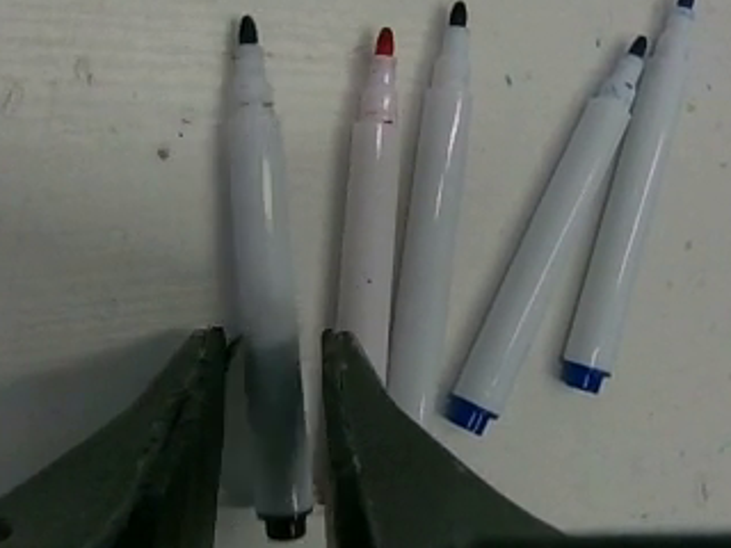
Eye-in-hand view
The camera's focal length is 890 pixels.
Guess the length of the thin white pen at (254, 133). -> I make the thin white pen at (254, 133) about 9.1 centimeters.
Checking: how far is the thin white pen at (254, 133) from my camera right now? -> I'd estimate 15.2 centimeters.
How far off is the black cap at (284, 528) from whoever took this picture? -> 15.7 centimeters or so.
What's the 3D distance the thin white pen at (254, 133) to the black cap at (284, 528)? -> It's about 7.0 centimeters.
